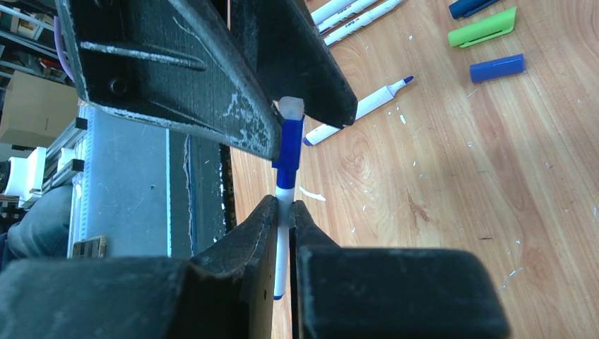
more remote of pixel column 391, row 18 and pixel column 242, row 207: pixel column 242, row 207
range delta pixel column 160, row 169 minus pixel column 332, row 75: 35.2 centimetres
viewer distance to pixel column 192, row 38: 9.5 centimetres
closer one (pixel column 56, row 73, pixel column 417, row 172): pixel column 417, row 172
3D distance between pixel column 160, row 169 and pixel column 56, row 73: 483.0 centimetres
